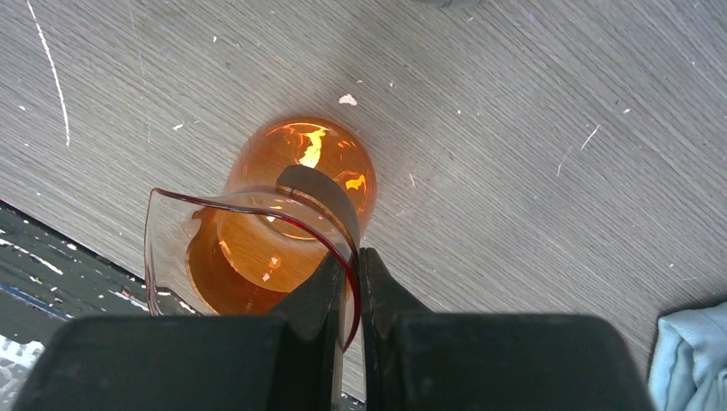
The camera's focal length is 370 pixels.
(1) For this image, determine the depth of the carafe at [258, 248]. [inches] Digits only.
Solution: 6.4
(2) how far is it the surface at [171, 142] to the carafe at [258, 248]
[inches] Digits only.
Solution: 4.6
(3) Find the distance between the surface at [171, 142] and the camera. [inches] Digits only.
Solution: 9.1
(4) How far is the surface at [352, 74] located from the surface at [638, 300] in inches? Digits only.
Solution: 10.5
(5) I want to know how far the surface at [352, 74] is from the camera. [inches] Digits only.
Solution: 8.5
(6) depth from camera for the surface at [638, 300]
[inches] Digits only.
Solution: 10.9
(7) How far is the surface at [414, 228] away from the surface at [612, 297] in inches? Digits only.
Solution: 6.4
